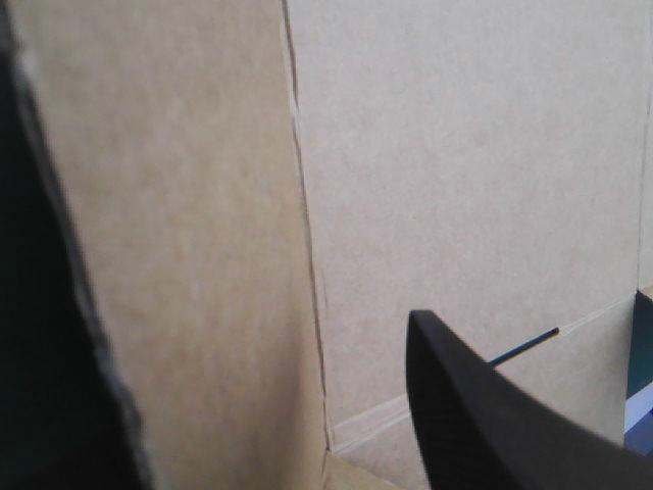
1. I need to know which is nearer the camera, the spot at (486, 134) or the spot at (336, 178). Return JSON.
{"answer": "spot at (336, 178)"}
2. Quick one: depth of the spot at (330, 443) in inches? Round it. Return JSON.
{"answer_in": 7}
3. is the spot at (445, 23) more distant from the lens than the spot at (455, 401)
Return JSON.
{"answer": true}
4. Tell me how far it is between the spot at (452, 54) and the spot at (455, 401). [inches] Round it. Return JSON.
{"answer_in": 5}
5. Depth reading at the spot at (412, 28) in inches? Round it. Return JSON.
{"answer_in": 6}
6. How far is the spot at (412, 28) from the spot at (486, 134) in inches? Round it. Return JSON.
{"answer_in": 2}
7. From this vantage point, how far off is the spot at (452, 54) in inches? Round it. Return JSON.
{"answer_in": 7}
